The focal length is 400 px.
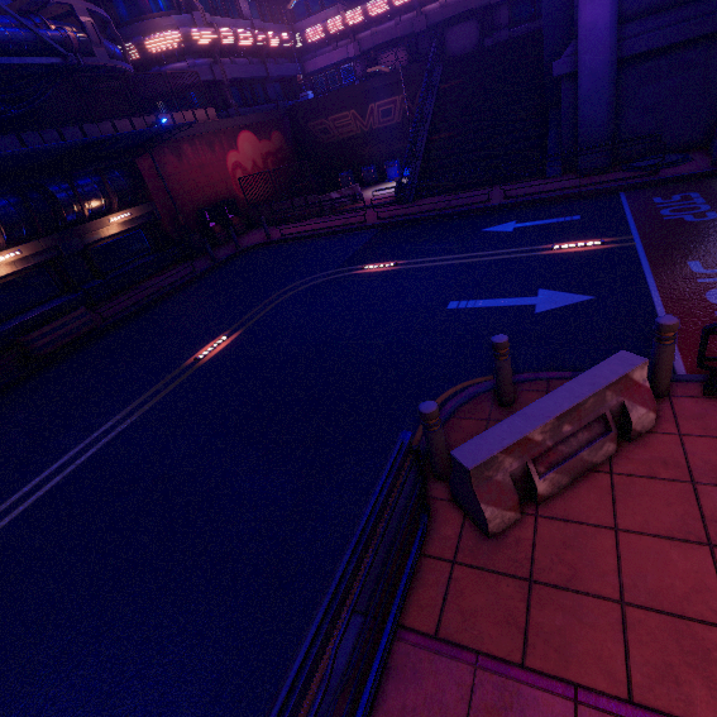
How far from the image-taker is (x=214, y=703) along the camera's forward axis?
12.0 feet

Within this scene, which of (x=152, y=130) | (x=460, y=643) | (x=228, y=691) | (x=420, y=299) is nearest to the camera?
(x=460, y=643)

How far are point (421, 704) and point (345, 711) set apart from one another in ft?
2.05

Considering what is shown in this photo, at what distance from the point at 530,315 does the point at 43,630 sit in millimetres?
8707

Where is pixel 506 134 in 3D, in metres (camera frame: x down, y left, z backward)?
(-10.77, -7.12, -19.25)

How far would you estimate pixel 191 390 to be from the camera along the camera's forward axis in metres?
9.00

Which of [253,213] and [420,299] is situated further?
[253,213]

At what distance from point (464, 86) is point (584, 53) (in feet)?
31.0

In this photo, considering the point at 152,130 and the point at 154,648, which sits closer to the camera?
the point at 154,648

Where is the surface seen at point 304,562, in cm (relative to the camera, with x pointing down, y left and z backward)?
(232, 62, -463)

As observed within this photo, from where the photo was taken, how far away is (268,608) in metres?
4.27

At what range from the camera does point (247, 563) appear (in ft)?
15.8

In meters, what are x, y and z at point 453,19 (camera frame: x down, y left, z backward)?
(-22.14, -6.21, -26.19)

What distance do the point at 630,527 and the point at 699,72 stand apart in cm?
1759

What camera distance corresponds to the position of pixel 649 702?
2.76 m

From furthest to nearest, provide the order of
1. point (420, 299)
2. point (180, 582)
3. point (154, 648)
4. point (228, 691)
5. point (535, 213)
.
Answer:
point (535, 213)
point (420, 299)
point (180, 582)
point (154, 648)
point (228, 691)

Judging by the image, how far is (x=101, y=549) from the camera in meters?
5.64

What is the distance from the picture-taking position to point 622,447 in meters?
4.56

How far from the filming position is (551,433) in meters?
4.10

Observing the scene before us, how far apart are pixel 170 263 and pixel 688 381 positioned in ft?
72.2

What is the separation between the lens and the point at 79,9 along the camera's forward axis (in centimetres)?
1612

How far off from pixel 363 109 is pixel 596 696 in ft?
101

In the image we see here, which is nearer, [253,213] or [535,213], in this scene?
[535,213]
